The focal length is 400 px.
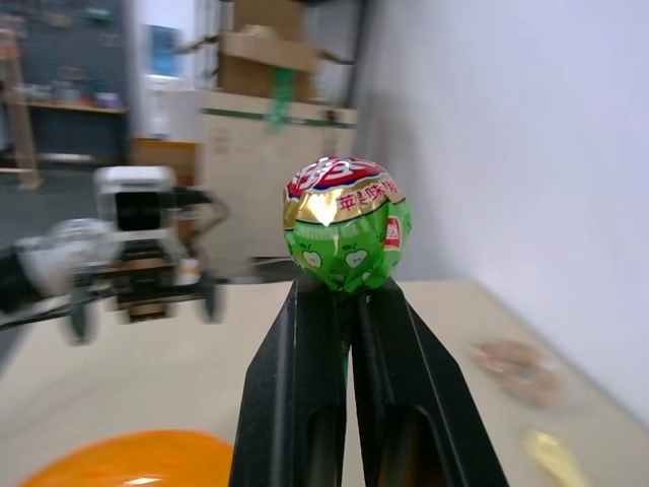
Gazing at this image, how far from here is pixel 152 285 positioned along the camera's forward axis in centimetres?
30.8

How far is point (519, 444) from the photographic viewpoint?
1.571 feet

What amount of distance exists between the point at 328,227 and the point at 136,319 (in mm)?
289

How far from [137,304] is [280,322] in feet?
0.89

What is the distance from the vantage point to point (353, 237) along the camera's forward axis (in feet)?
0.24

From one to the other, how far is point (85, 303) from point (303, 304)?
0.28 m

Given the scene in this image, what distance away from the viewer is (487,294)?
0.82m

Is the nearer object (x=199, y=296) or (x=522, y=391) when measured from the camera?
(x=199, y=296)

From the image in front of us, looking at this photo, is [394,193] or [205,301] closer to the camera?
[394,193]

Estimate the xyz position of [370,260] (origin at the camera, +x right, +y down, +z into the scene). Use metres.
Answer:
(0.010, 0.003, 0.074)

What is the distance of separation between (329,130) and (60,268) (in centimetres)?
81.2

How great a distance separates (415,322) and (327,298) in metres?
0.02

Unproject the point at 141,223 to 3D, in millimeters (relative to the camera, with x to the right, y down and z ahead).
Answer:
(-135, -15, 303)

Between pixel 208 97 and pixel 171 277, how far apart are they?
2.431 ft

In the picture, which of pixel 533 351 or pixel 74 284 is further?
pixel 533 351

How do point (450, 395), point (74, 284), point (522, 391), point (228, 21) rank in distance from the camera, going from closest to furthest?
point (450, 395) < point (74, 284) < point (522, 391) < point (228, 21)

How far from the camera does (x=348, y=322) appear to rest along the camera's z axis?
0.256ft

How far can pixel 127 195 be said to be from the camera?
0.29 metres

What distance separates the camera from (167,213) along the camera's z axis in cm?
31.0

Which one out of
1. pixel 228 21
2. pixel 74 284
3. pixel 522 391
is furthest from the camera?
pixel 228 21

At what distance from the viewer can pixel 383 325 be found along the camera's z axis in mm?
70

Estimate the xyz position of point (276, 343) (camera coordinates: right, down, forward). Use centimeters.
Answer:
(-0.7, 1.7, 6.8)

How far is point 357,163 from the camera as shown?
0.08 metres
